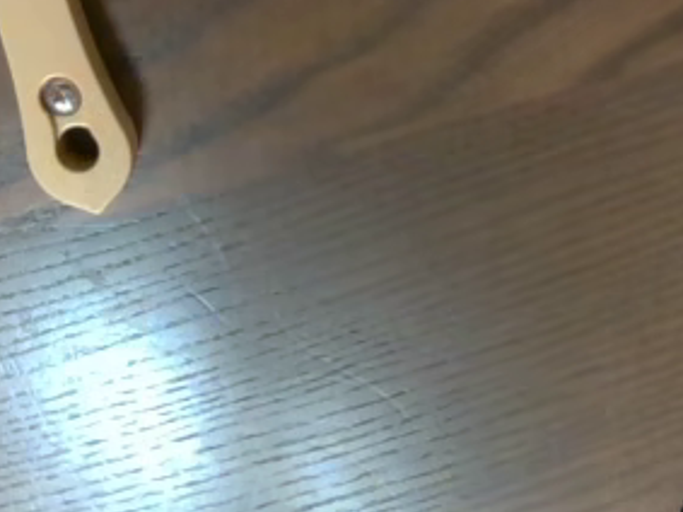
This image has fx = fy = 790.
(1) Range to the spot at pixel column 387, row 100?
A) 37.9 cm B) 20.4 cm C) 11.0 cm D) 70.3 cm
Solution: B) 20.4 cm
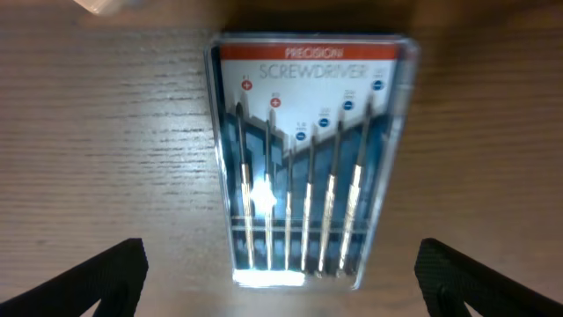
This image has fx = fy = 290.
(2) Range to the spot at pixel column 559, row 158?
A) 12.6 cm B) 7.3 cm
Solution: A) 12.6 cm
